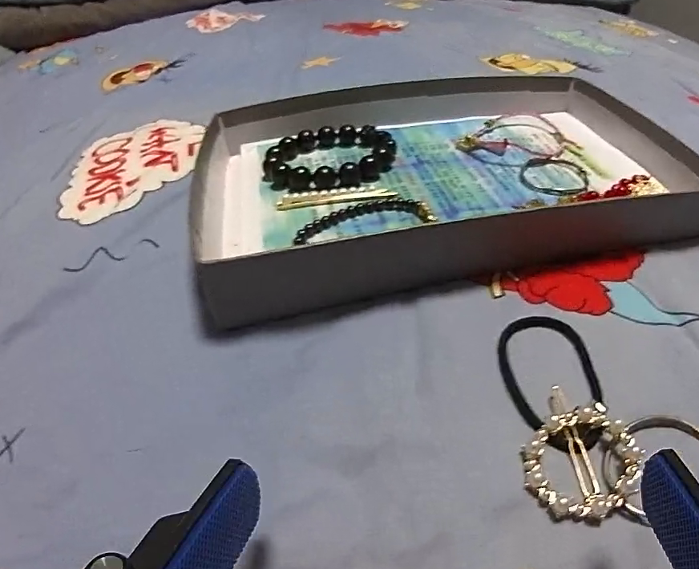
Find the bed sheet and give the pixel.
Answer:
(372,437)

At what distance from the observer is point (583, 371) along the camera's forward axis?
0.173m

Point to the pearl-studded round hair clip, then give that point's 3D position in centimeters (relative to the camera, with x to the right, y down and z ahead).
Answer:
[576,465], at (7.3, 6.0, 14.2)

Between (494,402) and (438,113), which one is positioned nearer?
(494,402)

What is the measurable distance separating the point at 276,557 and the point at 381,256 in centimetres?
12.4

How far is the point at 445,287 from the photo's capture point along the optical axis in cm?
22.0

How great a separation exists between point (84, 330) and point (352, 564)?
0.551 ft

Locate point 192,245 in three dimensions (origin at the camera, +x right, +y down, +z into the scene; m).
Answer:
(-0.068, -0.017, 0.204)

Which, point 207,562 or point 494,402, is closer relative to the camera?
point 207,562

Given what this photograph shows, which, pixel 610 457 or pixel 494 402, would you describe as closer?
pixel 610 457

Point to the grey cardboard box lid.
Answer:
(452, 257)

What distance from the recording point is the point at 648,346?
0.179m

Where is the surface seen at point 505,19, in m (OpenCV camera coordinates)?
(0.253, -0.480, 0.761)

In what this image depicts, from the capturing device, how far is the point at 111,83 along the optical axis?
54.9cm

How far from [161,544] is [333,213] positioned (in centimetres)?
20.9

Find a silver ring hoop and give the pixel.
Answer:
(680, 449)

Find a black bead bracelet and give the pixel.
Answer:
(328, 156)

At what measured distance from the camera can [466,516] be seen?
0.136 metres

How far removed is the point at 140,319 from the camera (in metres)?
0.221

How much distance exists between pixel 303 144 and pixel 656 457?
11.85 inches

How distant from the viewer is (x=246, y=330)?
0.211 meters

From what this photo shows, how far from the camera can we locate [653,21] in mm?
1664

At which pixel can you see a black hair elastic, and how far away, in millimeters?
[548, 361], 179 millimeters
